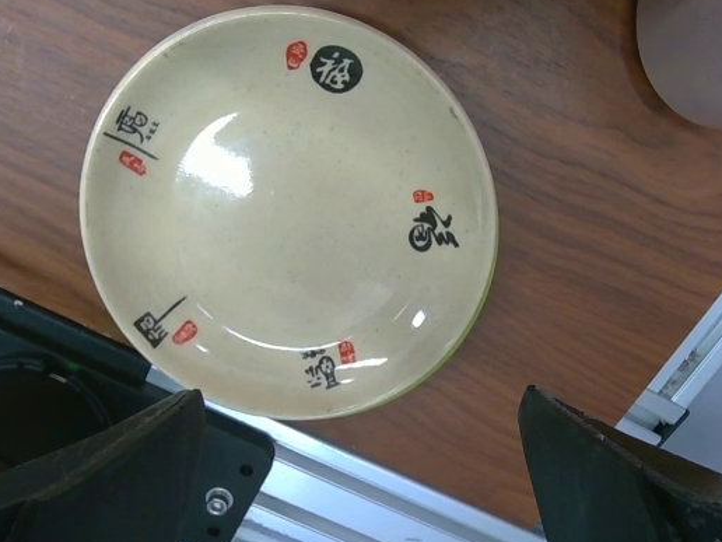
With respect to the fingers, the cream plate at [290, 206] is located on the left.
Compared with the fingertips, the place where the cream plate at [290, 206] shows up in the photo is higher.
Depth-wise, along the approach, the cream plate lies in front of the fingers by 91 mm.
